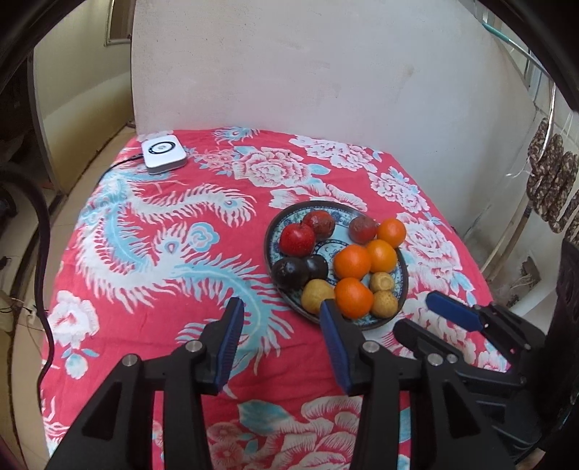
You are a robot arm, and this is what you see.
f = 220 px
<question>Using depth, how far is the spot at pixel (127,192) from the spot at pixel (94,200)? Use mm. Roughly is fine.</question>
<answer>48 mm.</answer>
<question>Using depth, how far is the spot at pixel (96,173) from the spot at pixel (184,223)? Use mm. Roughly is fine.</question>
<answer>1550 mm.</answer>
<question>Using depth, how far is the spot at pixel (297,77) from the spot at pixel (293,290)? Use mm. Roughly is fine.</question>
<answer>355 mm.</answer>
<question>In this image, which is closer: the spot at pixel (94,200) or the spot at pixel (426,189)?</question>
<answer>The spot at pixel (94,200).</answer>
<question>closer to camera: the spot at pixel (297,77) or the spot at pixel (127,192)?</question>
<answer>The spot at pixel (127,192).</answer>
